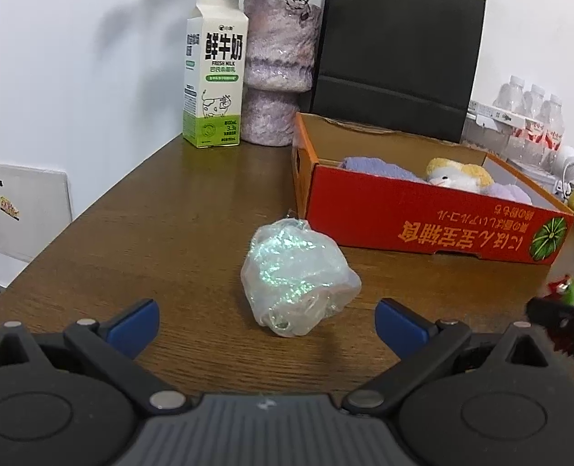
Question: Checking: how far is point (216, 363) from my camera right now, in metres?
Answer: 0.176 m

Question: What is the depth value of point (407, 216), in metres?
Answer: 0.285 m

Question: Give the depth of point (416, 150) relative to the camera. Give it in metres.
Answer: 0.486 m

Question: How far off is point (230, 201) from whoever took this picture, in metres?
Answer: 0.351 m

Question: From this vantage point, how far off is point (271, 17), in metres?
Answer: 0.428 m

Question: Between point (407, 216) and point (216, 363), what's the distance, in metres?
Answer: 0.201 m

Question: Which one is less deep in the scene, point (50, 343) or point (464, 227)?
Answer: point (50, 343)

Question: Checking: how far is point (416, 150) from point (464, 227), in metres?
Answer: 0.231 m

